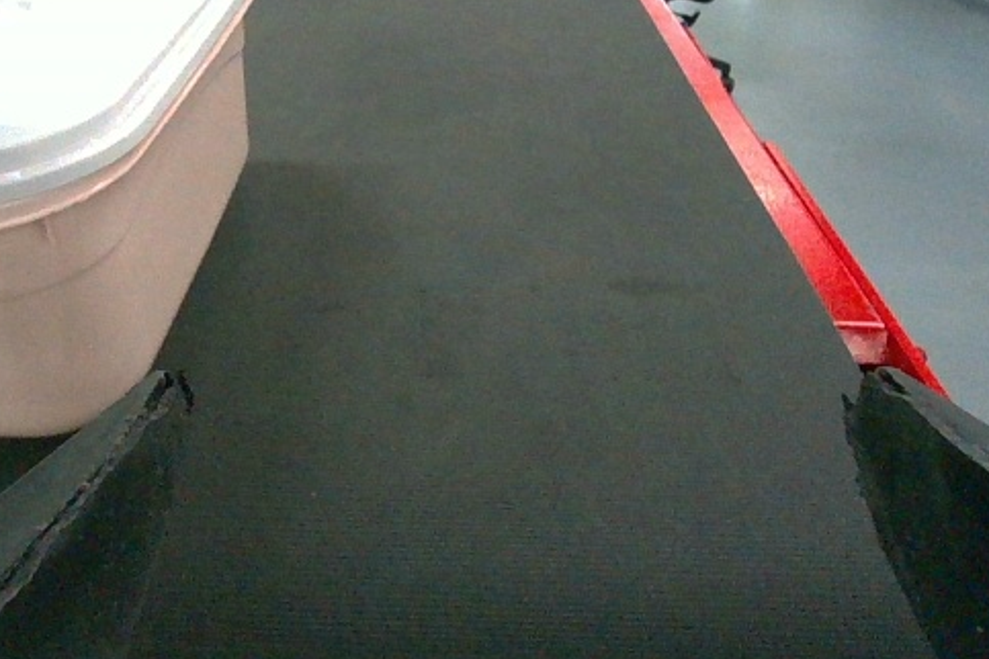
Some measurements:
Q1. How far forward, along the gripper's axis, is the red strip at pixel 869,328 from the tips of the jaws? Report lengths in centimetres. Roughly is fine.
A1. Something like 29 cm.

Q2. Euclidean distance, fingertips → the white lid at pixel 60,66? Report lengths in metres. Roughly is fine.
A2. Around 0.29 m to the white lid at pixel 60,66.

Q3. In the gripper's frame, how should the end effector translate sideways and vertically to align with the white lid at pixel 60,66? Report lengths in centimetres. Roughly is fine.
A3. To center the white lid at pixel 60,66 on the tool axis, the gripper moves 17 cm to the left and 4 cm down.

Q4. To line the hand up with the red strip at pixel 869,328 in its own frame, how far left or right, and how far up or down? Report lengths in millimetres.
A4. The alignment correction needed for the red strip at pixel 869,328 in the gripper frame is 229 mm to the right and 219 mm down.

